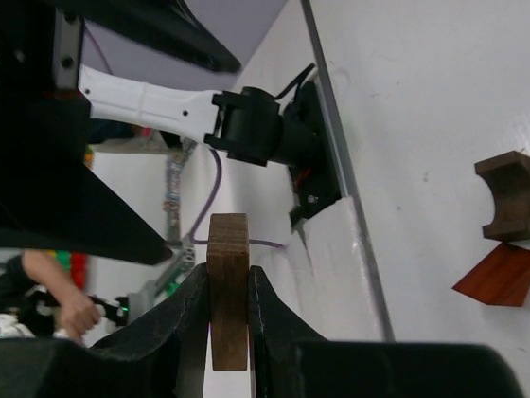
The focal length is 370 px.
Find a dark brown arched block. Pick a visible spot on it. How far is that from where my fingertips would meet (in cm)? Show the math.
Where the fingertips would meet: pixel (230, 271), depth ~ 14.9 cm
Dark brown arched block: pixel (508, 172), depth ~ 27.1 cm
Forward = object depth - fingertip depth = 27.1 - 14.9 = 12.2 cm
Right of the fingertips ~ 20.0 cm
Down from the fingertips ~ -5.7 cm
Straight-line distance = sqrt(forward**2 + right**2 + down**2) = sqrt(12.2**2 + 20.0**2 + (-5.7)**2) = 24.1 cm
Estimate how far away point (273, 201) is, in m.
0.622
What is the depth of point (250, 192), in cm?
69.6
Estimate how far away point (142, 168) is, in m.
2.568
